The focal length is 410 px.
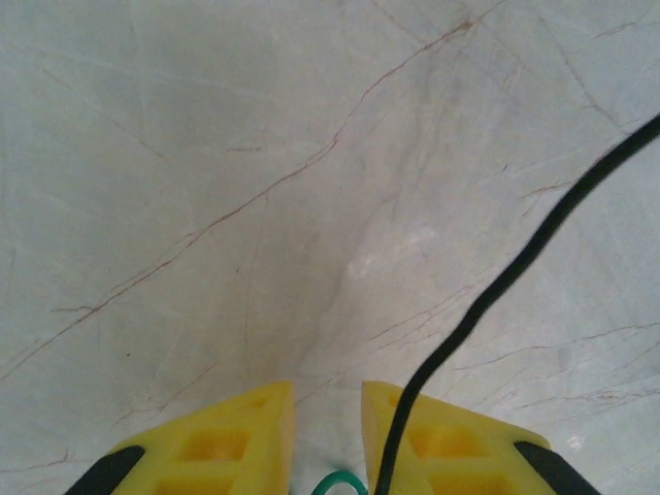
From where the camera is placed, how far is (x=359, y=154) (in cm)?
8.6

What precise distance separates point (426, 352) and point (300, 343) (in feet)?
0.121

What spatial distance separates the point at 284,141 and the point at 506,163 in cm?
5.5

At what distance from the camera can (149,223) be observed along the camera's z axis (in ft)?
0.258

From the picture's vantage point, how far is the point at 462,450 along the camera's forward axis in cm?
7.0

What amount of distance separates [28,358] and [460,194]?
0.100m

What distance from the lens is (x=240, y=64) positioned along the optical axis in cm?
7.3

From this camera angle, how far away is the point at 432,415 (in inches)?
2.86

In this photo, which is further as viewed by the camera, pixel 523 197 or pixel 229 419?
pixel 523 197

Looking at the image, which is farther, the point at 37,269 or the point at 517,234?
the point at 517,234

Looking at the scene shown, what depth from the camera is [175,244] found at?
0.268ft

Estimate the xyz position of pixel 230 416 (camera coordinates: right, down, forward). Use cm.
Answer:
(-1.7, 3.0, 7.3)

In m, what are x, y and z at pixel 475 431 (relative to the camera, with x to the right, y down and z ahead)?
(0.025, 0.030, 0.067)

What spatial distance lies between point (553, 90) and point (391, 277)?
5.8 cm

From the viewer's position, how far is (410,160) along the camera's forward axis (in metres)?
0.090

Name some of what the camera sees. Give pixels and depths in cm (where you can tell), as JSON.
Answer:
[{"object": "dark cable", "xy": [516, 272]}, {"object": "marble table", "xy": [207, 155], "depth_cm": 7.7}, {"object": "green cable", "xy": [339, 481]}]

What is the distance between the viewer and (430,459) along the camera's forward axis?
59 millimetres

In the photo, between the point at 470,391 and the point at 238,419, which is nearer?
the point at 238,419
